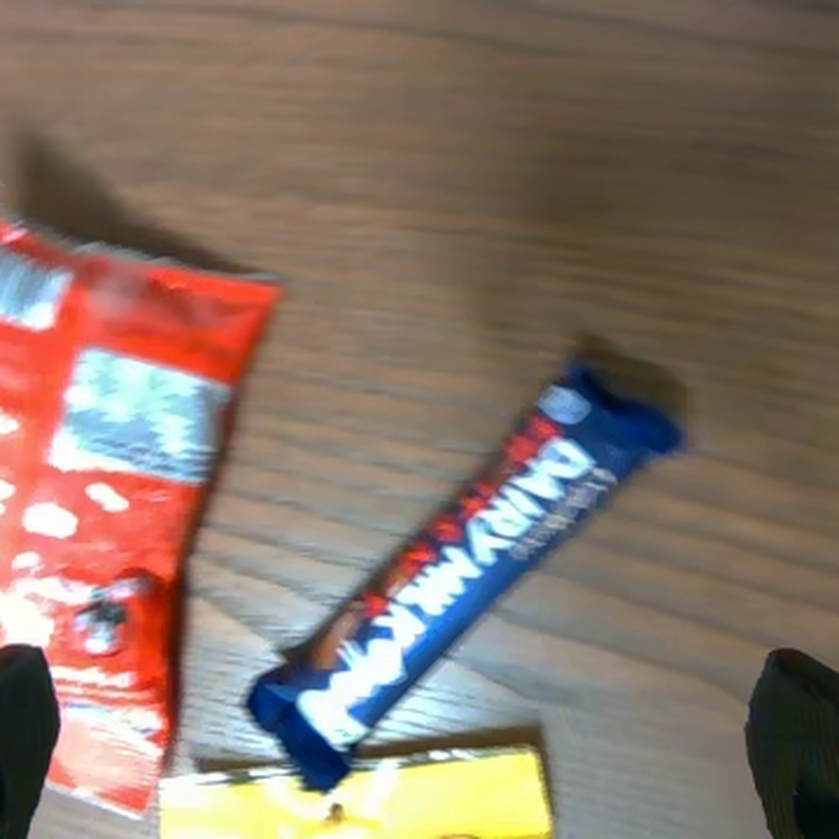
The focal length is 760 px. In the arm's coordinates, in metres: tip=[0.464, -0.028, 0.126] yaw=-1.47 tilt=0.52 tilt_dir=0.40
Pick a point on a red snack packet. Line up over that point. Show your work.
Red snack packet: pixel (66, 350)
Where the gripper would land: (461, 559)
Gap right in the image: about -0.109 m
Gap up in the image: about 0.057 m
Image right, in the arm's axes = (cos(yaw), sin(yaw)) = (cos(-1.47), sin(-1.47)) = (0.101, -0.995)
Image up, in the arm's axes = (-sin(yaw), cos(yaw)) = (0.995, 0.101)
Move = gap right * image right + gap up * image up = -0.109 * (0.101, -0.995) + 0.057 * (0.995, 0.101) = (0.046, 0.114) m
New position = tip + move = (0.464, -0.028) + (0.046, 0.114) = (0.510, 0.086) m
Distance to move = sqrt(0.046^2 + 0.114^2) = 0.123 m
Lined up before moving (within 0.02 m)? 0.123 >= 0.02, so no
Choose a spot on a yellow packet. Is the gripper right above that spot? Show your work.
Yellow packet: pixel (448, 793)
Where the gripper would land: (461, 559)
Gap right in the image: about -0.005 m
Gap up in the image: about -0.071 m
Image right, in the arm's axes = (cos(yaw), sin(yaw)) = (cos(-1.47), sin(-1.47)) = (0.101, -0.995)
Image up, in the arm's axes = (-sin(yaw), cos(yaw)) = (0.995, 0.101)
Move = gap right * image right + gap up * image up = -0.005 * (0.101, -0.995) + (-0.071) * (0.995, 0.101) = (-0.071, -0.002) m
New position = tip + move = (0.464, -0.028) + (-0.071, -0.002) = (0.393, -0.030) m
Distance to move = sqrt((-0.071)^2 + (-0.002)^2) = 0.071 m
Lined up (within 0.02 m)? 0.071 >= 0.02, so no
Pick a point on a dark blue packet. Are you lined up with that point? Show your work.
Dark blue packet: pixel (588, 434)
Where the gripper would land: (461, 559)
Gap right in the image: about 0.034 m
Gap up in the image: about 0.035 m
Image right, in the arm's axes = (cos(yaw), sin(yaw)) = (cos(-1.47), sin(-1.47)) = (0.101, -0.995)
Image up, in the arm's axes = (-sin(yaw), cos(yaw)) = (0.995, 0.101)
Move = gap right * image right + gap up * image up = 0.034 * (0.101, -0.995) + 0.035 * (0.995, 0.101) = (0.038, -0.030) m
New position = tip + move = (0.464, -0.028) + (0.038, -0.030) = (0.502, -0.058) m
Distance to move = sqrt(0.038^2 + (-0.030)^2) = 0.048 m
Lined up (within 0.02 m)? 0.048 >= 0.02, so no
